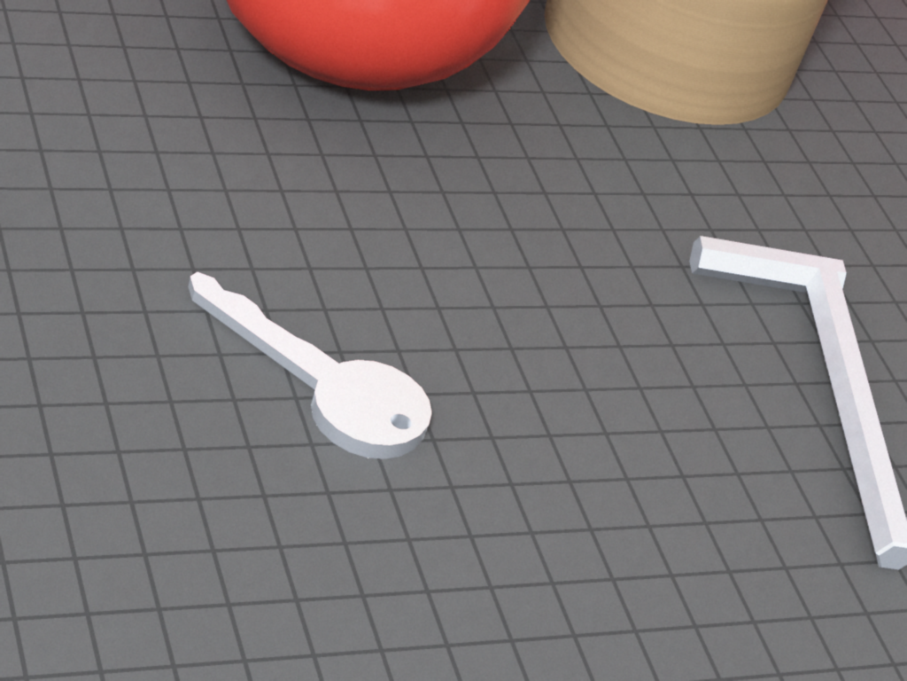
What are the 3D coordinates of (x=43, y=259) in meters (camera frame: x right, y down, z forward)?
(-0.075, -0.015, 0.405)

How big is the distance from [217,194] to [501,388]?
0.229 feet

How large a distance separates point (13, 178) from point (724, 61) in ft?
0.523

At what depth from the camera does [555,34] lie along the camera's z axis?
502mm

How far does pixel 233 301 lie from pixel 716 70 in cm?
13.6

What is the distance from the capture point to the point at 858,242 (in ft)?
1.562

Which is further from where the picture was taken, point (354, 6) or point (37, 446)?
point (354, 6)

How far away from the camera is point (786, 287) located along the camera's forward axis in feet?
1.496

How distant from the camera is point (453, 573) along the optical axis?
374 millimetres

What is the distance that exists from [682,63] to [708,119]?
0.67 inches

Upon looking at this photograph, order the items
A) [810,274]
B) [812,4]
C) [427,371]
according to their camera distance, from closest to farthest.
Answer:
[427,371]
[810,274]
[812,4]

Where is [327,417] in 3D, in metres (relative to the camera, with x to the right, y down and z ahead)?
(-0.022, 0.014, 0.388)

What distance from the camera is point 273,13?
43.9 cm

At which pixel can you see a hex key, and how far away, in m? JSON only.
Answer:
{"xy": [840, 368], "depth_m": 0.433}

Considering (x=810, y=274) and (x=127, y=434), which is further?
(x=810, y=274)

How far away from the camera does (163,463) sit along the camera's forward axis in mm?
375

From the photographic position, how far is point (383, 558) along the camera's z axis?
37.2 cm

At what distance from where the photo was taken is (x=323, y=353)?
401 mm
